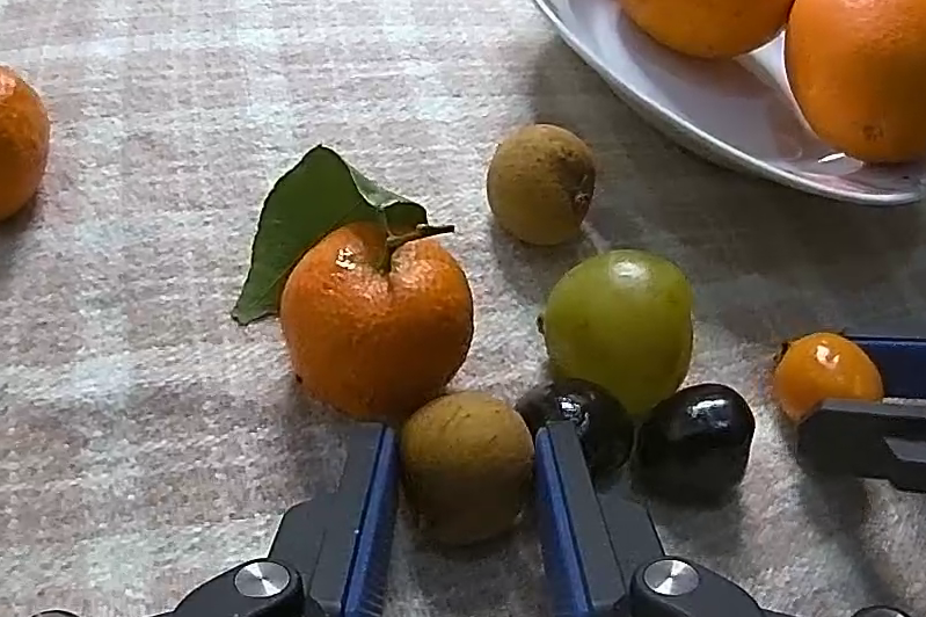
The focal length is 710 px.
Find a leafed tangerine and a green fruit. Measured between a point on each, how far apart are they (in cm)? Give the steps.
Leafed tangerine: pixel (378, 319), depth ≈ 12.4 cm
Green fruit: pixel (620, 328), depth ≈ 14.1 cm
Offset across the image ≈ 4.7 cm
Depth offset = 14.1 - 12.4 = 1.7 cm
Distance = √(offset across the image² + depth offset²) = √(4.7² + 1.7²) = 5.0 cm
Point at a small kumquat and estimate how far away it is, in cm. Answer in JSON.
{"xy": [824, 374], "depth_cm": 15.1}
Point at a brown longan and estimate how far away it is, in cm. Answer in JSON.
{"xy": [467, 467], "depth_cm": 11.7}
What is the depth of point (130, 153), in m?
0.172
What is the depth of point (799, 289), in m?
0.200
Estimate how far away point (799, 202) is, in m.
0.228
